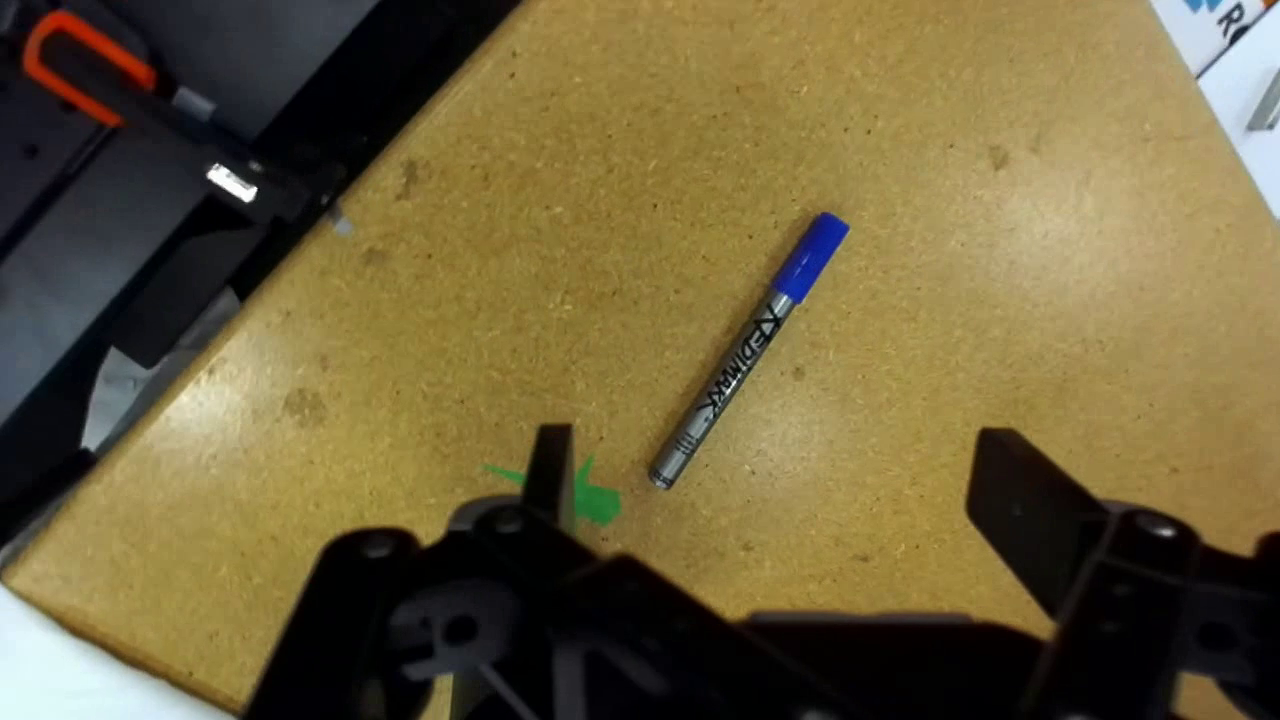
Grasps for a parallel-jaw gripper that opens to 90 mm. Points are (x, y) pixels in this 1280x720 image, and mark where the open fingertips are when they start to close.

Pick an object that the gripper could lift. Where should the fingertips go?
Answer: [[714, 333], [764, 366]]

